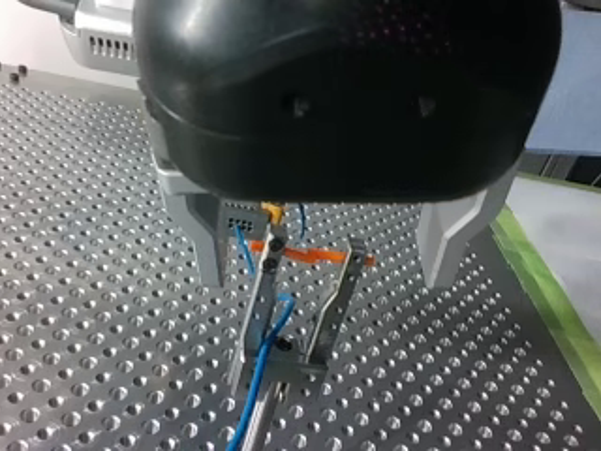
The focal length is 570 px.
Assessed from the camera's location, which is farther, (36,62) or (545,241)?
(36,62)

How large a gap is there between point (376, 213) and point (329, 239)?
86mm

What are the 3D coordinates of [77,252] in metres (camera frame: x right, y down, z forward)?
(-0.159, 0.019, 0.404)

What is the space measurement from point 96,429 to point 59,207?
21.7cm

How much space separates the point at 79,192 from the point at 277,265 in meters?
0.353

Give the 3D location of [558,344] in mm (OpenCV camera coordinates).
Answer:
(202, 94, 452)

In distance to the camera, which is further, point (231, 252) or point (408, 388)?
point (231, 252)

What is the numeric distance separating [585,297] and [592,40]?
0.610 meters

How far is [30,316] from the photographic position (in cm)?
34.1

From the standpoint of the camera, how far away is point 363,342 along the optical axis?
0.395 m

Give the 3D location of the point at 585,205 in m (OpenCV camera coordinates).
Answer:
(0.359, -0.025, 0.736)

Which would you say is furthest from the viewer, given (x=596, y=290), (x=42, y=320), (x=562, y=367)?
(x=596, y=290)

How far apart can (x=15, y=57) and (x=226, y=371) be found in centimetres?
53.4

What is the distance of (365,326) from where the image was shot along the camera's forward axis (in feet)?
1.353

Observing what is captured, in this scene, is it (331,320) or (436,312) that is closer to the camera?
(331,320)

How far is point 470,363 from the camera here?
40.4 cm

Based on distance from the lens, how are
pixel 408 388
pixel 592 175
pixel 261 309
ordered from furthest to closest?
pixel 592 175, pixel 408 388, pixel 261 309

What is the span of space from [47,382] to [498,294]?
364mm

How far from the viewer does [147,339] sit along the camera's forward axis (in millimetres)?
348

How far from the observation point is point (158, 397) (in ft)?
1.037

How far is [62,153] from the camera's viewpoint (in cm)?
52.3

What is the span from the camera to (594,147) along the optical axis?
31.59 inches

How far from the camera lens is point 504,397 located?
0.384m
